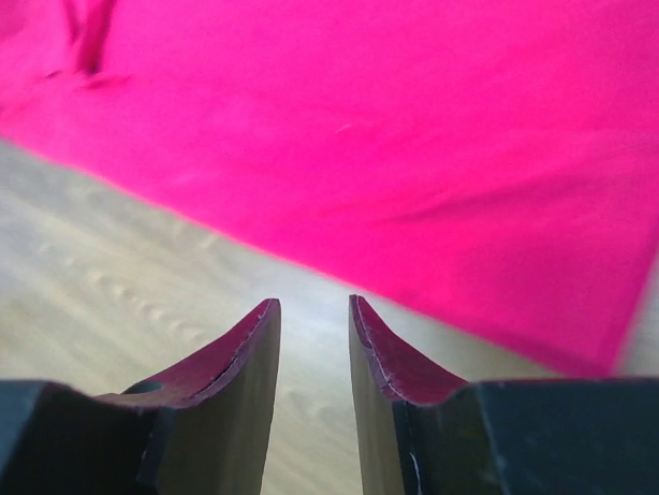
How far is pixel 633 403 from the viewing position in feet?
0.106

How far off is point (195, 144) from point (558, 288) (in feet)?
0.800

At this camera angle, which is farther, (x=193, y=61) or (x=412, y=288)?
(x=193, y=61)

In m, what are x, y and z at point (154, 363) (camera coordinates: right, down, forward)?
(-0.137, 0.091, 0.329)

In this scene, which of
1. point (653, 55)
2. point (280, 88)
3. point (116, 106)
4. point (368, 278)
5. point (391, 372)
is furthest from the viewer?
point (116, 106)

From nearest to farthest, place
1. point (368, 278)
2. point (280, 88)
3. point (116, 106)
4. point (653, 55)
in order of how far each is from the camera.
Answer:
point (653, 55)
point (368, 278)
point (280, 88)
point (116, 106)

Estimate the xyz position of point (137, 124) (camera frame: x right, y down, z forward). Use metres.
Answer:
(-0.151, -0.097, 0.333)

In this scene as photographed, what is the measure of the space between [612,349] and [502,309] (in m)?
0.045

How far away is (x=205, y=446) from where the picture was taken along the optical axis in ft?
0.196

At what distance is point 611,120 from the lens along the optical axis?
180 mm

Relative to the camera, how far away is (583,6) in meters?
0.187

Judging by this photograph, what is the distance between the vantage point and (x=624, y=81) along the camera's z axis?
179 mm

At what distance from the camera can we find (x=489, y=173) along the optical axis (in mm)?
202

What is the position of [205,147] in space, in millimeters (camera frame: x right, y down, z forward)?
(-86, -69, 295)

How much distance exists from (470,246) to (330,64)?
136mm

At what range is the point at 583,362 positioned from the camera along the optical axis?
0.178 m

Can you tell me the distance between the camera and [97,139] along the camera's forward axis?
1.175 ft

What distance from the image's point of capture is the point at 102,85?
358 millimetres

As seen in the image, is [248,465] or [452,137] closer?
[248,465]

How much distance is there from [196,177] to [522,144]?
0.675ft

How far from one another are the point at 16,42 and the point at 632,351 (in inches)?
22.32

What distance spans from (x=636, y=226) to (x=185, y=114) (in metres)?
0.282

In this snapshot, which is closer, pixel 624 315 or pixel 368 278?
pixel 624 315
